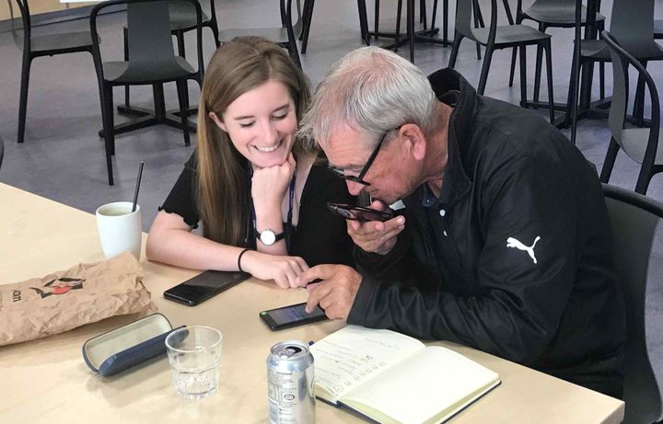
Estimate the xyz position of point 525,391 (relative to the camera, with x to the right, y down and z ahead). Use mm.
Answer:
(279, 259, 1202)

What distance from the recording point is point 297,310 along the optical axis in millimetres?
1453

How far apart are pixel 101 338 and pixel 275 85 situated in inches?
26.4

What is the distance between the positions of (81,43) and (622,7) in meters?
2.83

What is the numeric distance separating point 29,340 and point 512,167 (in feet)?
2.80

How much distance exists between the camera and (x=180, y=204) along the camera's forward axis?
73.2 inches

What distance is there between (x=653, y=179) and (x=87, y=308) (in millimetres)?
3070

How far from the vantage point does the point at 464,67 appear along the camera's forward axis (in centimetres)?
598

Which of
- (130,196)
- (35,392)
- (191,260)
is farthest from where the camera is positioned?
(130,196)

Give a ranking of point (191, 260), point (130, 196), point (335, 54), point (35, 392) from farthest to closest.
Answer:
point (335, 54)
point (130, 196)
point (191, 260)
point (35, 392)

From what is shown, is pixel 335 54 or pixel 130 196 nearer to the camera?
pixel 130 196

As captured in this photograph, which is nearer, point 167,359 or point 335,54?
point 167,359

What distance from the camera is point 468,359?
1281mm

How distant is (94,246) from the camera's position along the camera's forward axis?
1748mm

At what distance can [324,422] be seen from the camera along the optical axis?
3.76 ft

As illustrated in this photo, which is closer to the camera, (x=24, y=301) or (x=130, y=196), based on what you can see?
(x=24, y=301)

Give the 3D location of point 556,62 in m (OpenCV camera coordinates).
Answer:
(1.63, -1.09, 6.05)

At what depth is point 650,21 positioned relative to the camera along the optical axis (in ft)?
13.5

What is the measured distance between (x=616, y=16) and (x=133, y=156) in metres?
2.59

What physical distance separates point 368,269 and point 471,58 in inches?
187

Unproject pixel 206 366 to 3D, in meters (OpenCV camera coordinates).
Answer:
(-0.19, 0.23, 1.25)

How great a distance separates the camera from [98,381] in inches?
50.1

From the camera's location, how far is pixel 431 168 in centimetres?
154
